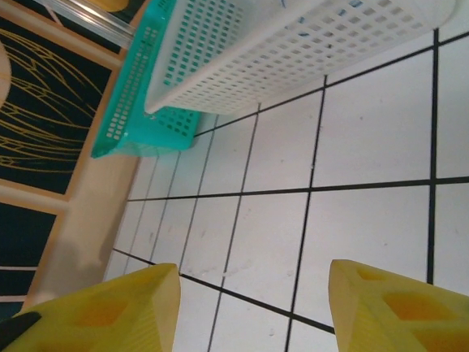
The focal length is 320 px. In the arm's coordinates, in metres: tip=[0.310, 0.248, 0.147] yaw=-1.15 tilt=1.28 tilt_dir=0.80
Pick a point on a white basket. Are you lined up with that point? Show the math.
White basket: at (235, 49)
Spot straight below the gripper: (458, 325)
Offset right in the picture ≈ -0.038 m
Offset up in the picture ≈ 0.172 m
Picture right, in the arm's axes = (cos(yaw), sin(yaw)) = (cos(-1.15), sin(-1.15)) = (0.408, -0.913)
Picture up, in the arm's axes = (-sin(yaw), cos(yaw)) = (0.913, 0.408)
Move = offset right × picture right + offset up × picture up = -0.038 × (0.408, -0.913) + 0.172 × (0.913, 0.408) = (0.142, 0.105) m
New position = tip + move = (0.310, 0.248) + (0.142, 0.105) = (0.452, 0.353) m
Length of the move = √(0.142² + 0.105²) = 0.177 m
Lined up (within 0.02 m)? 0.177 ≥ 0.02, so no
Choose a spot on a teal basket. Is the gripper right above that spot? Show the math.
Teal basket: at (131, 132)
Spot straight below the gripper: (458, 325)
Offset right in the picture ≈ -0.258 m
Offset up in the picture ≈ 0.245 m
Picture right, in the arm's axes = (cos(yaw), sin(yaw)) = (cos(-1.15), sin(-1.15)) = (0.408, -0.913)
Picture up, in the arm's axes = (-sin(yaw), cos(yaw)) = (0.913, 0.408)
Move = offset right × picture right + offset up × picture up = -0.258 × (0.408, -0.913) + 0.245 × (0.913, 0.408) = (0.118, 0.336) m
New position = tip + move = (0.310, 0.248) + (0.118, 0.336) = (0.428, 0.584) m
Length of the move = √(0.118² + 0.336²) = 0.356 m
Lined up (within 0.02 m)? 0.356 ≥ 0.02, so no
